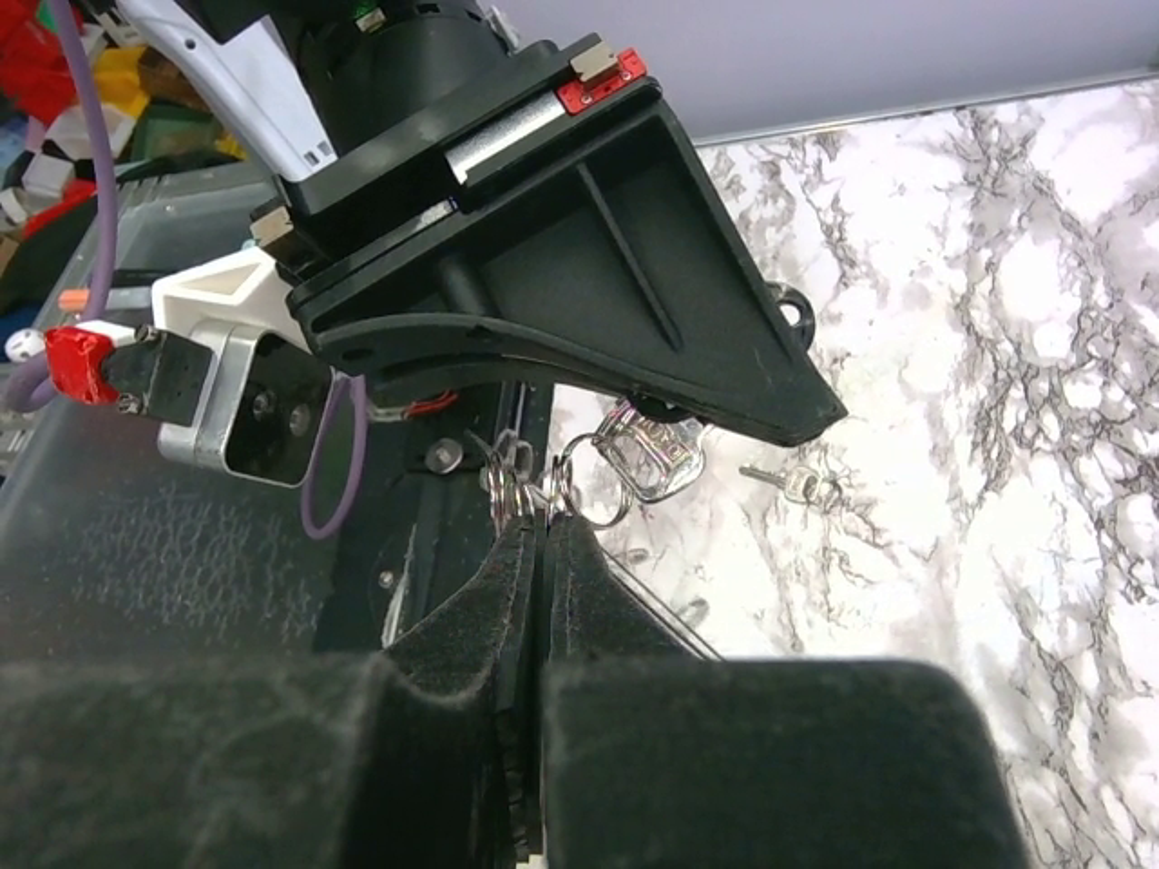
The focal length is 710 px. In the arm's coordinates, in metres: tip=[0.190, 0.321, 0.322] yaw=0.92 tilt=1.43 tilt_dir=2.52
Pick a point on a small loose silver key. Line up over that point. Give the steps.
Small loose silver key: at (788, 480)
Spot straight below the gripper: (699, 751)
Gap right in the image ≈ 0.075 m
Gap up in the image ≈ 0.163 m
Image right, in the arm's axes = (cos(yaw), sin(yaw)) = (cos(0.92), sin(0.92)) = (0.606, 0.796)
Image up, in the arm's axes = (-sin(yaw), cos(yaw)) = (-0.796, 0.606)
Move = gap right × image right + gap up × image up = 0.075 × (0.606, 0.796) + 0.163 × (-0.796, 0.606) = (-0.084, 0.158) m
Target = tip + move = (0.190, 0.321) + (-0.084, 0.158) = (0.106, 0.479) m
Distance to move = √((-0.084)² + 0.158²) = 0.179 m
Lined up already (within 0.02 m)? 0.179 ≥ 0.02, so no
